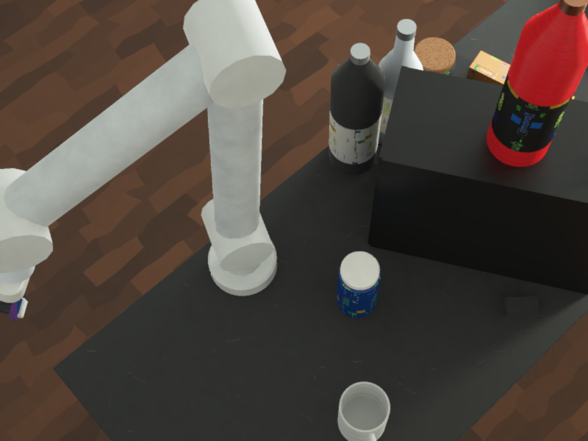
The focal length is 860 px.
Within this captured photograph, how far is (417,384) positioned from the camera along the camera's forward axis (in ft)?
4.593

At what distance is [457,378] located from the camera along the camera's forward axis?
4.602ft

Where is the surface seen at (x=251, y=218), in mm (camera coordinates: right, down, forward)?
(-63, -3, 1282)

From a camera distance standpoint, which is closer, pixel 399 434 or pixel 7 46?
pixel 399 434

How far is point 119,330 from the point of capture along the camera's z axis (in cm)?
145.2

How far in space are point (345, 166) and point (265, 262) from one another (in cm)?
23.6

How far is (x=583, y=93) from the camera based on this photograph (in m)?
1.637

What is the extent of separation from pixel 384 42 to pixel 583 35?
1550 mm

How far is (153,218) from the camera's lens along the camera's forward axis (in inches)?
89.91

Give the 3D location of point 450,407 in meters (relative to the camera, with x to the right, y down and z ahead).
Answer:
(0.251, 0.300, 1.382)

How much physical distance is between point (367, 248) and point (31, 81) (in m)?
1.397

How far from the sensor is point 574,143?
124.1cm

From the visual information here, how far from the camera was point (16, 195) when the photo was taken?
1.025m

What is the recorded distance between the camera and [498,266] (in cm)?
145.0

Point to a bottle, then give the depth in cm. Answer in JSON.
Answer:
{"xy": [539, 83], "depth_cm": 104.9}

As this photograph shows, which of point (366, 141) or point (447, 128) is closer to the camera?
point (447, 128)

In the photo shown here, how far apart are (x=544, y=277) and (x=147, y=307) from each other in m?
0.672

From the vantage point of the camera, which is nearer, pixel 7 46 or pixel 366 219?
pixel 366 219
